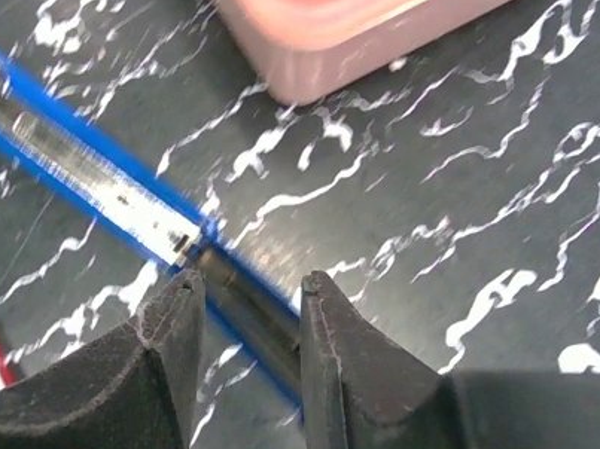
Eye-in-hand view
Question: depth of the spot at [250, 127]
Use centimetres. Use a full sentence.
Answer: The spot at [250, 127] sits 31.5 centimetres from the camera.

Question: What is the Euclidean distance between the spot at [331, 205] and the spot at [180, 78] (centimetres)? Use a full sentence.
Answer: The vector from the spot at [331, 205] to the spot at [180, 78] has a length of 9.8 centimetres.

Question: Next, the distance between the spot at [435, 57] and the spot at [447, 213]. Use centimetres. Use a full sentence.
Answer: Between the spot at [435, 57] and the spot at [447, 213], the distance is 8.1 centimetres.

Question: i need the depth for the spot at [331, 205]
Use centimetres. Use a full sentence.
Answer: The spot at [331, 205] lies at roughly 31.1 centimetres from the camera.

Question: In the actual world, the spot at [282, 434] is how far from the spot at [250, 127] (centimetres)? Use a full sentence.
Answer: The distance from the spot at [282, 434] to the spot at [250, 127] is 14.5 centimetres.

Question: Tell me how far into the scene the spot at [282, 434] sits, measured from the camera. Use centimetres. Use a full sentence.
Answer: The range from the camera to the spot at [282, 434] is 29.1 centimetres.

